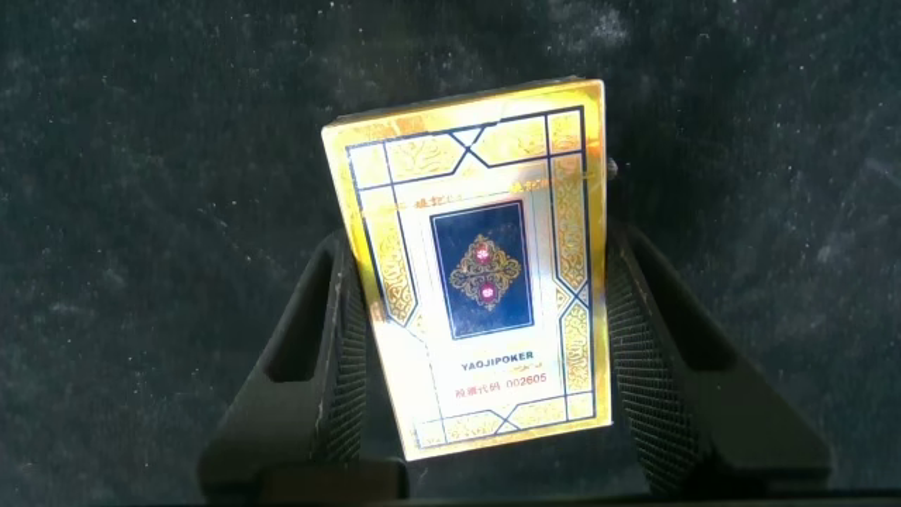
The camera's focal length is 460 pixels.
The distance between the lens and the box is 10.4 cm.
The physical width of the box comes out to 6.1 cm.
